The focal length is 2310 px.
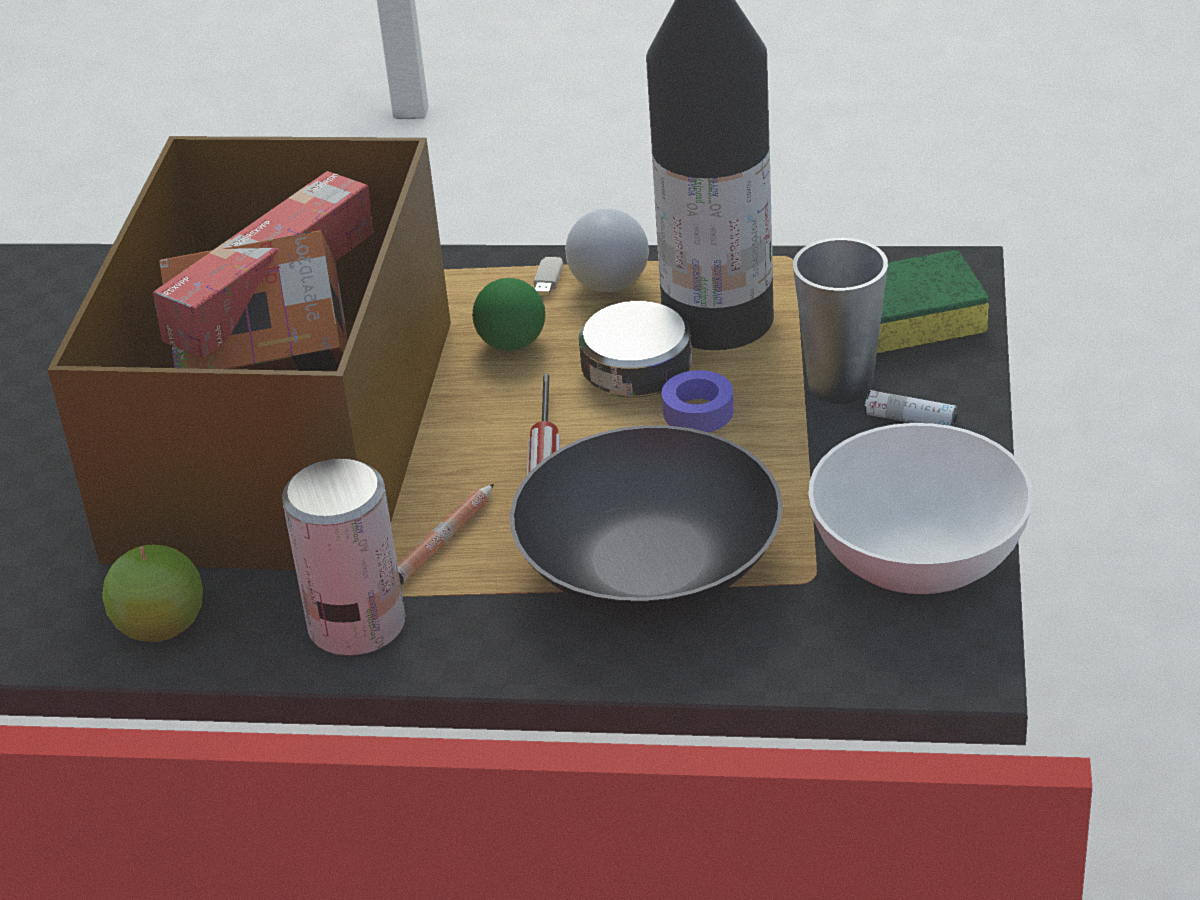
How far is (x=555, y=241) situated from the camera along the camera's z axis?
302.3 cm

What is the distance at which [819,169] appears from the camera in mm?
3119

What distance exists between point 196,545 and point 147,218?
0.851ft

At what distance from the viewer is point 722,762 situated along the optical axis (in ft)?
3.718

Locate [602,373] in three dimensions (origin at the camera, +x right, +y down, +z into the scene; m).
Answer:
(0.002, -0.057, 1.733)

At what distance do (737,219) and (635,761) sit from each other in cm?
66.5

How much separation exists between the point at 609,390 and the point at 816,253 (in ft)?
0.612

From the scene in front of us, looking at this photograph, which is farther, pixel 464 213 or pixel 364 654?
pixel 464 213

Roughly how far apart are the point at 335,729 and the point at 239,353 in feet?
2.622

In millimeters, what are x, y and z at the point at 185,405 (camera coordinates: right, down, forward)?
(-275, -29, 1530)

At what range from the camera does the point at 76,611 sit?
1594mm

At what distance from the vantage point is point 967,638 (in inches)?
59.56

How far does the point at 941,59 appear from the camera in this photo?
3332mm

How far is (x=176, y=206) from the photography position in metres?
1.765

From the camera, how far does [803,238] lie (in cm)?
298.9

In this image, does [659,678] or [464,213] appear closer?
[659,678]

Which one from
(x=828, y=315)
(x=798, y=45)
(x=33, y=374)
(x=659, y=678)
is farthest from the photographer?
(x=798, y=45)
